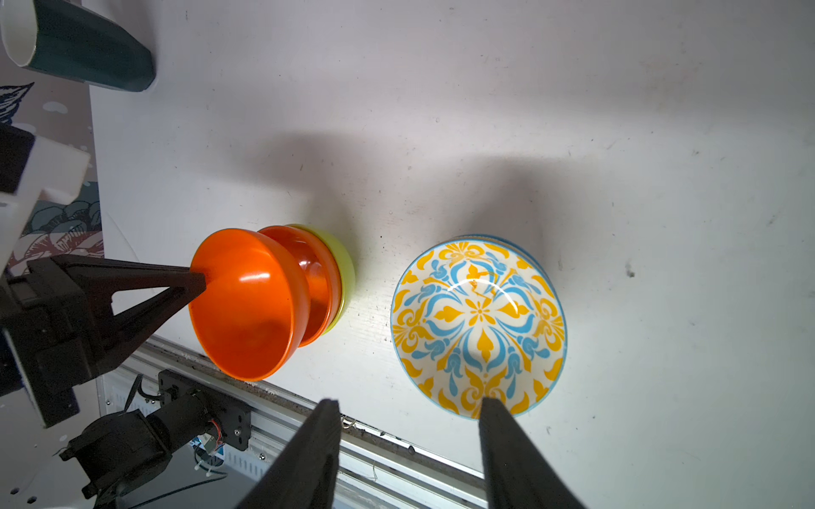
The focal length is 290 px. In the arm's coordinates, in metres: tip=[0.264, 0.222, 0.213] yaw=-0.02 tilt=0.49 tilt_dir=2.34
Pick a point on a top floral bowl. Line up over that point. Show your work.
Top floral bowl: at (476, 313)
Going straight down, the gripper lands at: (474, 294)
Gap right in the picture ~ 0.002 m
Gap up in the picture ~ -0.016 m
Picture right, in the arm's axes = (cos(yaw), sin(yaw)) = (cos(-0.02), sin(-0.02)) = (1.000, -0.020)
Picture up, in the arm's axes = (-sin(yaw), cos(yaw)) = (0.020, 1.000)
Move = gap right * picture right + gap up * picture up = 0.002 * (1.000, -0.020) + (-0.016) * (0.020, 1.000) = (0.002, -0.016) m
New position = tip + move = (0.264, 0.222) + (0.002, -0.016) = (0.266, 0.206) m
Distance to move = sqrt(0.002**2 + (-0.016)**2) = 0.016 m
Lined up already (within 0.02 m)? 0.016 < 0.02, so yes
